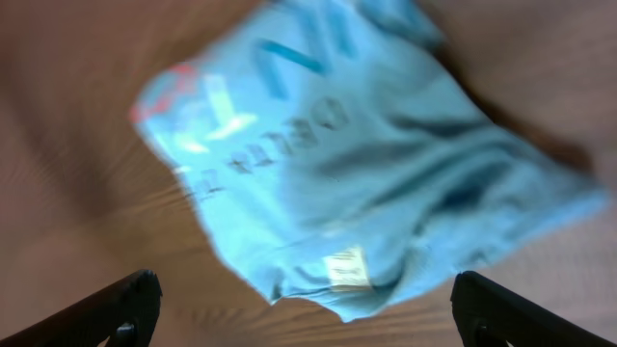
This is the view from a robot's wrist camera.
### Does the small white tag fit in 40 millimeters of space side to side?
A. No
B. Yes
B

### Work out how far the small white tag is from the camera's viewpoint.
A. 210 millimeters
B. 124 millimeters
A

